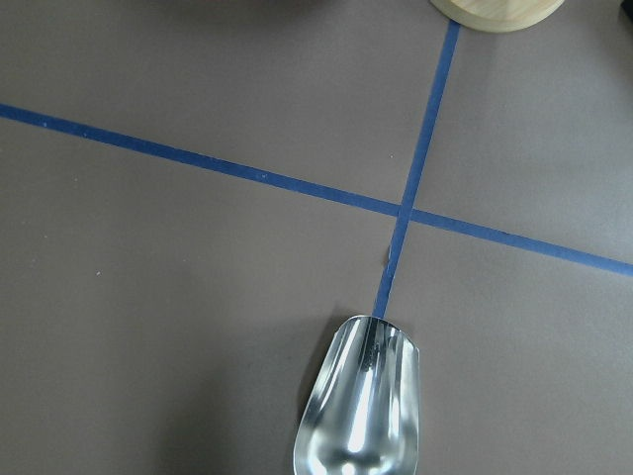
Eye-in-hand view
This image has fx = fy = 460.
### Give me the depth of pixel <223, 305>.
Depth: 36.5 centimetres.

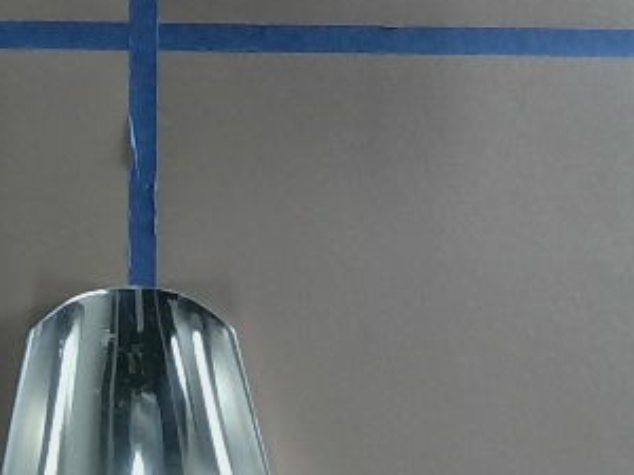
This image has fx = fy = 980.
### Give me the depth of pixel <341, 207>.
Depth: 35.2 centimetres.

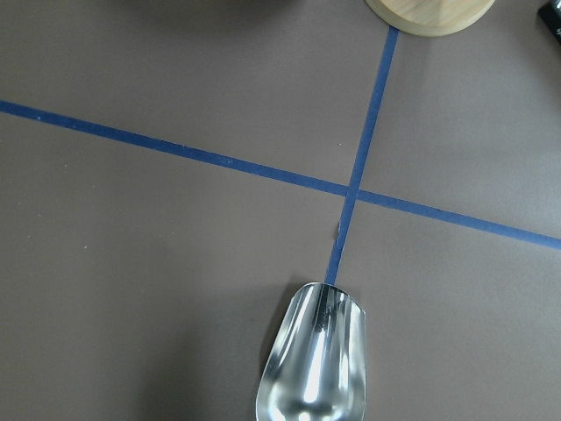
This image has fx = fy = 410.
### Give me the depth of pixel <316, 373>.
Depth: 35.9 centimetres.

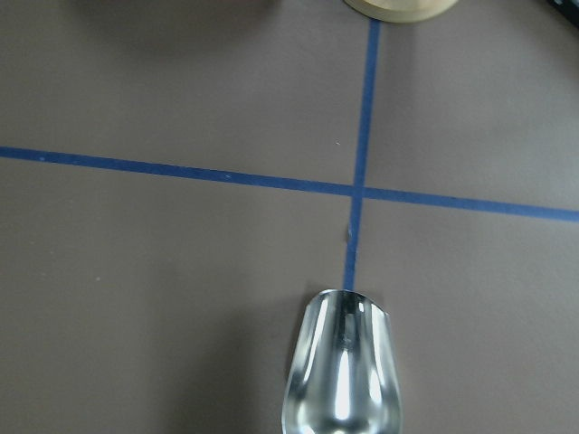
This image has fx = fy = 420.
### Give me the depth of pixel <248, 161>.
Depth: 37.8 centimetres.

